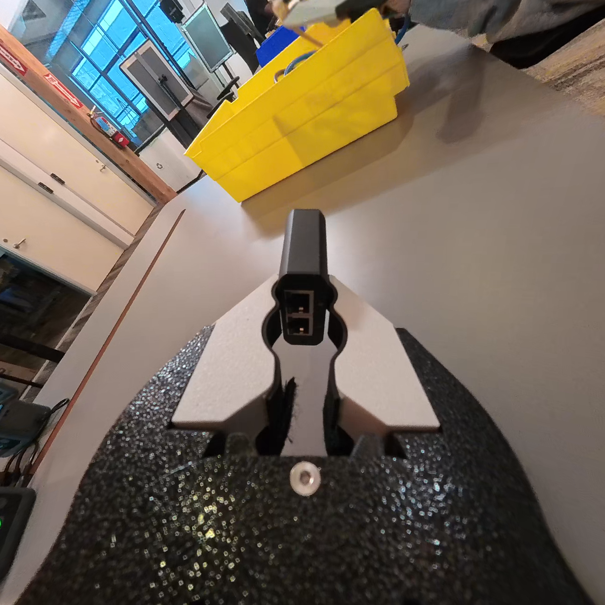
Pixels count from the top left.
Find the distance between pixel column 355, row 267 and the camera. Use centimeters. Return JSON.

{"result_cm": 20.9}

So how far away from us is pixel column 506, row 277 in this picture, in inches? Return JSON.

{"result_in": 5.6}

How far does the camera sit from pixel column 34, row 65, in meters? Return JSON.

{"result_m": 2.390}

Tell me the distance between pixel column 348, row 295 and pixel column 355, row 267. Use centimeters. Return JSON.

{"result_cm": 10.4}

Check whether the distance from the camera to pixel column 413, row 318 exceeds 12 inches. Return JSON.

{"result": false}

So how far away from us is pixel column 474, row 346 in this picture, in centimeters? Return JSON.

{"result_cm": 13.2}

